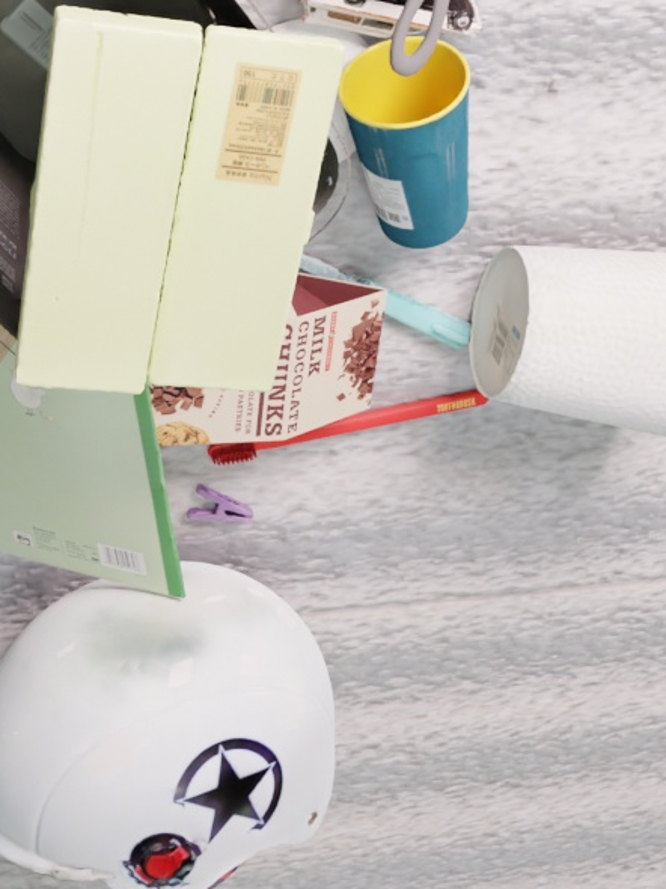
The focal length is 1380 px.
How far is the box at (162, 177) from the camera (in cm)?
64.7
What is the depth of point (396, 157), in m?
0.823
